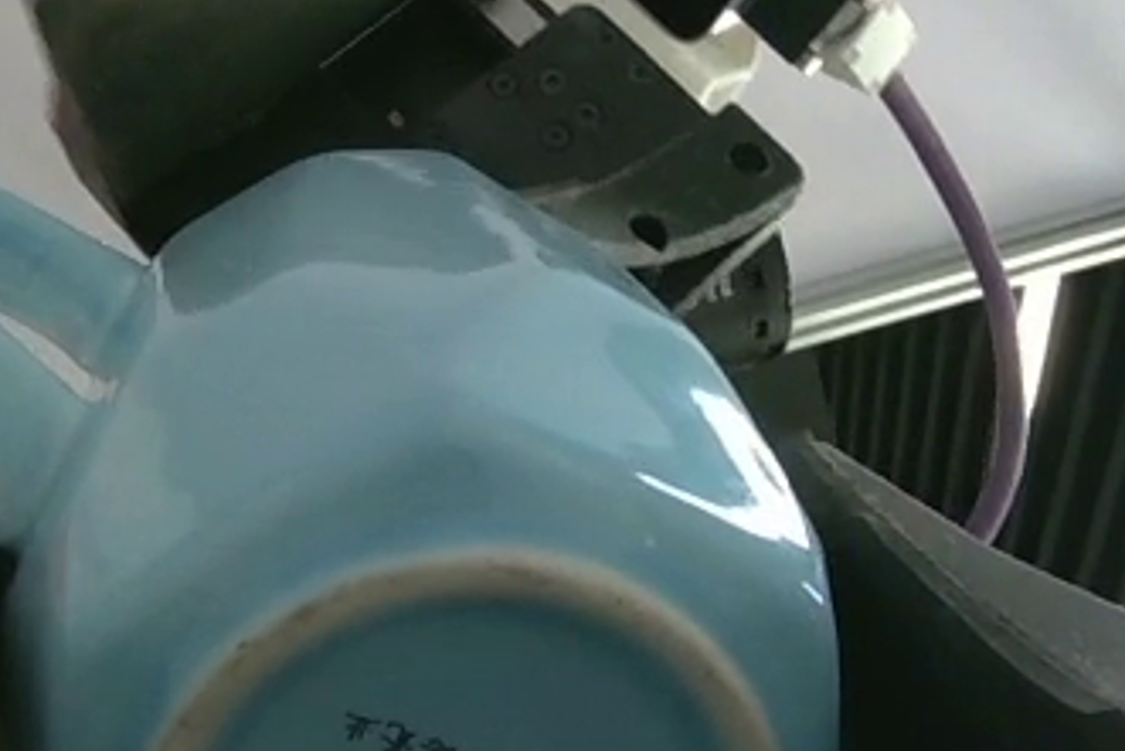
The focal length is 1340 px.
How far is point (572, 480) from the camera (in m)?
0.095
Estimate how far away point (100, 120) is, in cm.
19.0
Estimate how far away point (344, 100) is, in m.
0.243
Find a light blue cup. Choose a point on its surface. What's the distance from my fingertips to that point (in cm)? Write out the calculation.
Where the fingertips would meet: at (420, 471), depth ≈ 14.9 cm
Light blue cup: at (426, 647), depth ≈ 9.2 cm
Ahead = object depth - fingertip depth = 9.2 - 14.9 = -5.7 cm
Right of the fingertips ≈ 0.1 cm
Down from the fingertips ≈ 0.5 cm
Total distance = sqrt(ahead^2 + right^2 + down^2) = sqrt((-5.7)^2 + 0.1^2 + 0.5^2) = 5.7 cm
